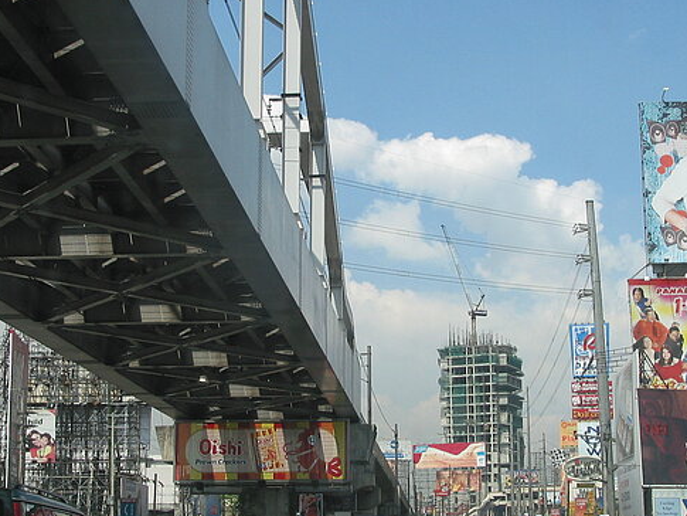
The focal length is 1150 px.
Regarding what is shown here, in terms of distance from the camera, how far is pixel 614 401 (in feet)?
256

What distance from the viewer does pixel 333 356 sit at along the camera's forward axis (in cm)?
3695

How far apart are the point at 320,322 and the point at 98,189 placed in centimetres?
1312

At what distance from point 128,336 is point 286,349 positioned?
21.2 ft

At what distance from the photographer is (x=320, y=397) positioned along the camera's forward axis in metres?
44.1

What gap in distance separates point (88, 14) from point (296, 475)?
3785 cm

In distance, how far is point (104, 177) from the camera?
19707mm

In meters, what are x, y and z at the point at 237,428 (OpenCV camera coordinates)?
(-4.47, 7.18, 48.32)

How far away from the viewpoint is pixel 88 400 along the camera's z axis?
75271mm

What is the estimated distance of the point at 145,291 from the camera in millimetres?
25872

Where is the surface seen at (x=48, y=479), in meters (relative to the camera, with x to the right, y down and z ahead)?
(-18.85, 14.19, 73.63)

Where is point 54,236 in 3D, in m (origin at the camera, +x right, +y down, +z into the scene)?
(-5.58, -0.42, 22.31)

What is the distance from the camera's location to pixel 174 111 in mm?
14521

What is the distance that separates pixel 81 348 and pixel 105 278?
7.37 metres

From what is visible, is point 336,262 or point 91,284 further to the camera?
point 336,262

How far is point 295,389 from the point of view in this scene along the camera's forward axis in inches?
1646

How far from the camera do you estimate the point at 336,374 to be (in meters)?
37.8

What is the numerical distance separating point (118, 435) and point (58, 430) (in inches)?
157

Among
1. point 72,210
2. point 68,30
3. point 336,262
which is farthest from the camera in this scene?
point 336,262

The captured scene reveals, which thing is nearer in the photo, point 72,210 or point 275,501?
point 72,210

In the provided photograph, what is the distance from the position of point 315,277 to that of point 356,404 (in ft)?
59.6

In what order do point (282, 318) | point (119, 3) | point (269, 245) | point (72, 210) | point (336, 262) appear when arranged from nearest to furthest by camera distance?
point (119, 3)
point (72, 210)
point (269, 245)
point (282, 318)
point (336, 262)

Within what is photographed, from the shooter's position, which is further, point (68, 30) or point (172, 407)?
point (172, 407)
